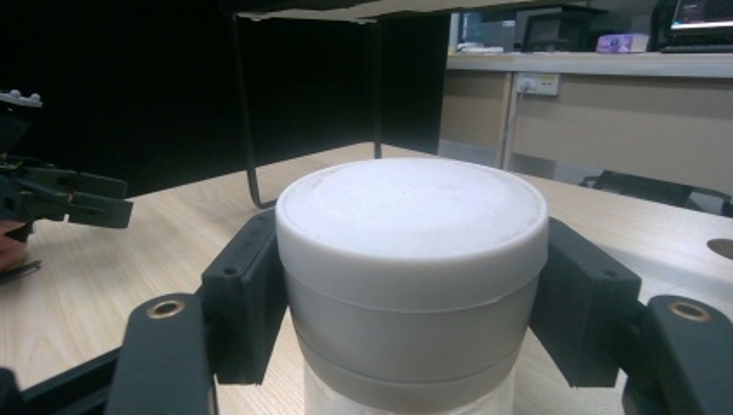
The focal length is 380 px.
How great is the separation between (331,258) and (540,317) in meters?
0.053

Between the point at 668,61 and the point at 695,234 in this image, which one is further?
the point at 668,61

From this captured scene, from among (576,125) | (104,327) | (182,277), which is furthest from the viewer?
(576,125)

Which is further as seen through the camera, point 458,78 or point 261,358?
point 458,78

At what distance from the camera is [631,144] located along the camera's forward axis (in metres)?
1.321

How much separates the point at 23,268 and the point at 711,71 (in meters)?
1.594

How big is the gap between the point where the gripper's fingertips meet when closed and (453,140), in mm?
1891

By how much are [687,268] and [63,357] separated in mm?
410

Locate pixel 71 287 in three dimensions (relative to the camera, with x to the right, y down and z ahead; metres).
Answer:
(-0.218, 0.059, 0.278)

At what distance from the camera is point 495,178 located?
8.9 centimetres

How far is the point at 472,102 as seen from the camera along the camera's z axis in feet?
5.759

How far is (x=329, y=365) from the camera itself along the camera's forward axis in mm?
70

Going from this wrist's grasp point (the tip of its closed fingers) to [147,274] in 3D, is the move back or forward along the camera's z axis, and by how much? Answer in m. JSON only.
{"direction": "forward", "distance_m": 0.184}

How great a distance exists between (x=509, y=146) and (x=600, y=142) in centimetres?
37.2

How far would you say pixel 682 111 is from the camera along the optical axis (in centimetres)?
119.4

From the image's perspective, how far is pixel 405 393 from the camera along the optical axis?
66mm

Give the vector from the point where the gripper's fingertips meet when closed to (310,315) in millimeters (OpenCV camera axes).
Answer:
(-19, 13, -43)

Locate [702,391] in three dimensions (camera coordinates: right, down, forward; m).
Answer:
(0.042, 0.023, 0.047)

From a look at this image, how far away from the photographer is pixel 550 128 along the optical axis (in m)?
1.528

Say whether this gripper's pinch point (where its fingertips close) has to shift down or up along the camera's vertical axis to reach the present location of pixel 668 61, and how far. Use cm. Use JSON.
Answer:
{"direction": "up", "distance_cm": 46.8}

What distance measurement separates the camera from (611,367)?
0.071m

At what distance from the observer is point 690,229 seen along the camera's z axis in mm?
330

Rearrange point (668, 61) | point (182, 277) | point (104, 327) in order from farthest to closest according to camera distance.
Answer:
point (668, 61) > point (182, 277) > point (104, 327)

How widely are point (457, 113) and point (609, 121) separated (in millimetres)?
665

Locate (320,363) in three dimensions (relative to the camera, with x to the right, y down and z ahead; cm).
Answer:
(-0.9, 3.0, 7.2)

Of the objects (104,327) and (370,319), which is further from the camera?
(104,327)
